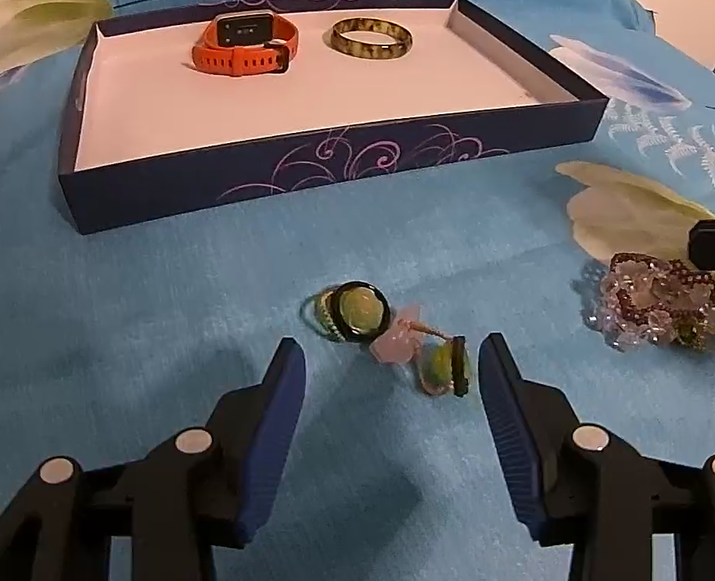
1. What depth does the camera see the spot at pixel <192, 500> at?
About 7.0 centimeters from the camera.
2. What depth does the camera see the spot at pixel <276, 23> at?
About 29.6 centimeters from the camera.
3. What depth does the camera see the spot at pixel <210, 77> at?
About 26.9 centimeters from the camera.
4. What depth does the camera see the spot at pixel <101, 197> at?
About 17.3 centimeters from the camera.
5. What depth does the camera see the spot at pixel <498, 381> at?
About 10.3 centimeters from the camera.
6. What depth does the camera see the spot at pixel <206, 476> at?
About 7.7 centimeters from the camera.
